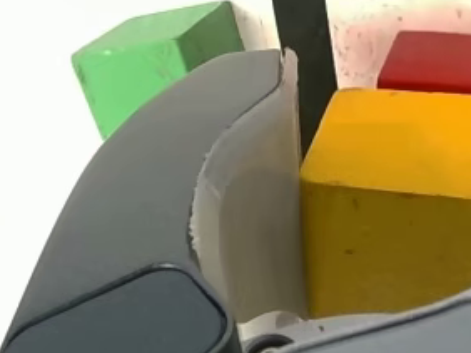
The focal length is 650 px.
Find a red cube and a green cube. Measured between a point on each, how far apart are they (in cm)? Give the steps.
Red cube: at (426, 61), depth ~ 18.5 cm
Green cube: at (126, 67), depth ~ 19.6 cm
Offset across the image ~ 8.8 cm
Depth offset = 19.6 - 18.5 = 1.1 cm
Distance = sqrt(offset across the image**2 + depth offset**2) = sqrt(8.8**2 + 1.1**2) = 8.9 cm
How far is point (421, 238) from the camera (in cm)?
11.8
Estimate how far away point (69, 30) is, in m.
0.25
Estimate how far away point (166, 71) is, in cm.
19.3
